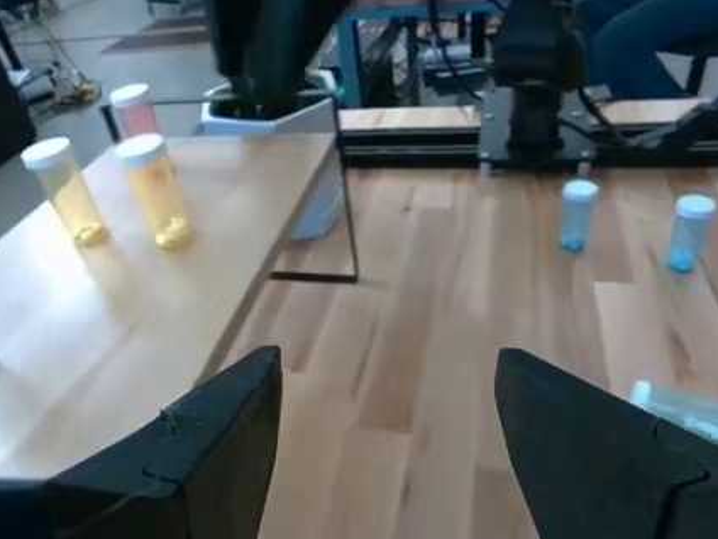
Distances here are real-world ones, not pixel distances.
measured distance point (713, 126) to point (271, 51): 45.0 cm
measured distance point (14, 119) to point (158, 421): 364.3 cm
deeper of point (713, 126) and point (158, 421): point (713, 126)
